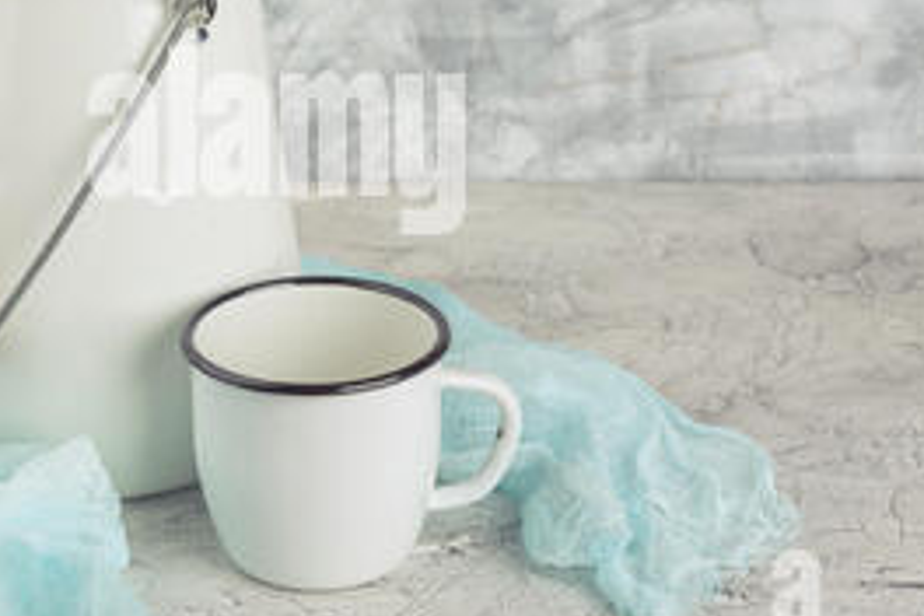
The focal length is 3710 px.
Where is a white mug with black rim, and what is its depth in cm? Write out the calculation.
Pixel: (327, 425)
Edge pixels: (302, 278), (355, 582)
Size in pixels = √((355 - 302)² + (582 - 278)²) = 309 px
True size ≈ 9.2 cm
Distance = focal length × true size / size in pixels = 3710 × 9.2 / 309 = 110.5 cm
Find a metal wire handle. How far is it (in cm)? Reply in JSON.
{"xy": [155, 64], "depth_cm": 110.7}
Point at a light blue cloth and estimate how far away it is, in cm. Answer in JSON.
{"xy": [71, 547], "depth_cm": 108.6}
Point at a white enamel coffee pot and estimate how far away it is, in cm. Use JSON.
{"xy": [40, 141], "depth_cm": 112.2}
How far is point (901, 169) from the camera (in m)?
1.446
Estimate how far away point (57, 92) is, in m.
1.118
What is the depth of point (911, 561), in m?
1.136
